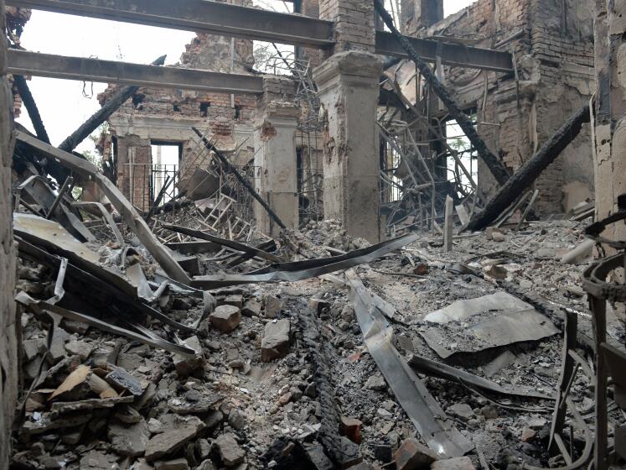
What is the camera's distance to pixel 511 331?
364cm

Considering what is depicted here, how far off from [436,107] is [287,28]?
7926mm

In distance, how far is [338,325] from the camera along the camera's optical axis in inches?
151

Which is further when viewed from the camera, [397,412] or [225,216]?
[225,216]

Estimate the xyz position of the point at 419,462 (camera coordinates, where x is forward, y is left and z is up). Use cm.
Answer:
(228, -51, -110)

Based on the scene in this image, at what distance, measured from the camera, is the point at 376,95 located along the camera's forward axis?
700 centimetres

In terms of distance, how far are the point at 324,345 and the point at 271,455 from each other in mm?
1141

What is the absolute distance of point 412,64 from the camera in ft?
51.1

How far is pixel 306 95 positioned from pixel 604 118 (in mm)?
10172

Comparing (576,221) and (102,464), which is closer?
(102,464)

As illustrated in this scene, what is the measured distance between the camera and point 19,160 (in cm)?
704

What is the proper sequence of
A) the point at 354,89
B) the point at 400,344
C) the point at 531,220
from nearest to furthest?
the point at 400,344
the point at 354,89
the point at 531,220

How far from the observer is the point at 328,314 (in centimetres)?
399

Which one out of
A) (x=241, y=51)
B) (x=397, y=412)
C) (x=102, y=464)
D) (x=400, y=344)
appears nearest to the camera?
(x=102, y=464)

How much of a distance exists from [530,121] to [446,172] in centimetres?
329

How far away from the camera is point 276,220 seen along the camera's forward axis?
30.8 ft

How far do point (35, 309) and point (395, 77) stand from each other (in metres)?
13.4

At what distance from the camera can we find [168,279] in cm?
401

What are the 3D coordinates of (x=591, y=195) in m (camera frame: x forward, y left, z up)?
(10.64, -6.21, 0.89)

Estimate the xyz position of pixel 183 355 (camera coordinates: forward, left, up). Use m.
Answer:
(2.76, 0.77, -0.72)

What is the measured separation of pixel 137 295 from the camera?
311 centimetres

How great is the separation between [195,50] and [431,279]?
1512 centimetres
